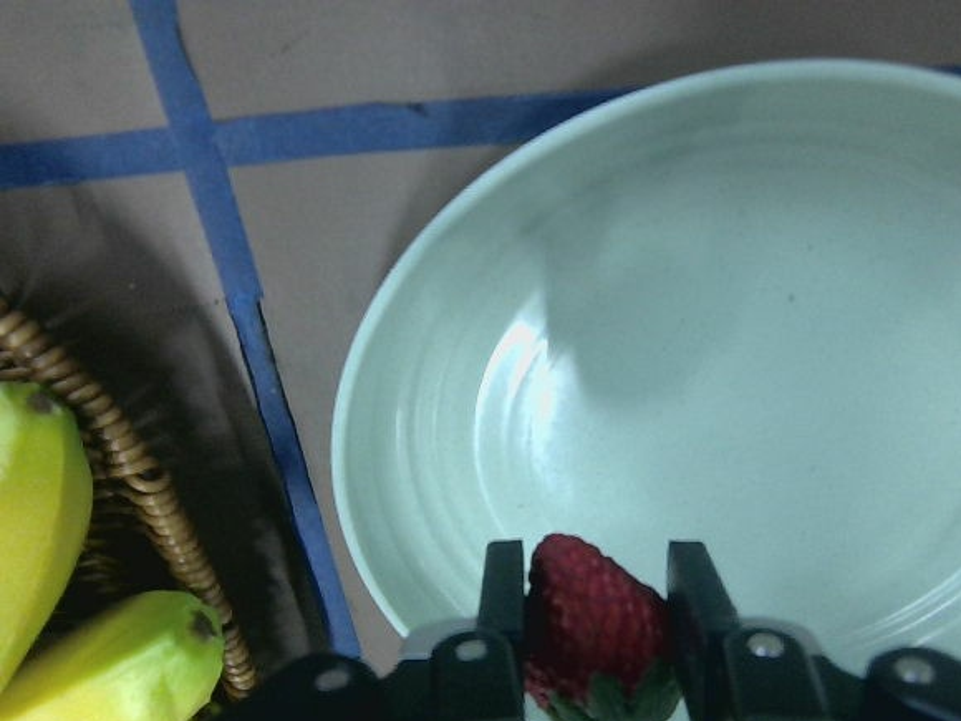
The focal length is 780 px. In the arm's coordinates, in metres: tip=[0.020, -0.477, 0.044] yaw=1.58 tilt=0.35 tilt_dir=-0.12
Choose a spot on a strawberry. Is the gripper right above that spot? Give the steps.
Strawberry: pixel (598, 670)
Where the gripper would land: (599, 583)
Offset right in the image: about 0.000 m
Offset up in the image: about 0.004 m
Image right, in the arm's axes = (cos(yaw), sin(yaw)) = (cos(1.58), sin(1.58)) = (-0.009, 1.000)
Image up, in the arm's axes = (-sin(yaw), cos(yaw)) = (-1.000, -0.009)
Move = offset right * image right + offset up * image up = 0.000 * (-0.009, 1.000) + 0.004 * (-1.000, -0.009) = (-0.004, 0.000) m
New position = tip + move = (0.020, -0.477) + (-0.004, 0.000) = (0.016, -0.477) m
Distance to move = sqrt((-0.004)^2 + 0.000^2) = 0.004 m
Lined up (within 0.02 m)? 0.004 < 0.02, so yes
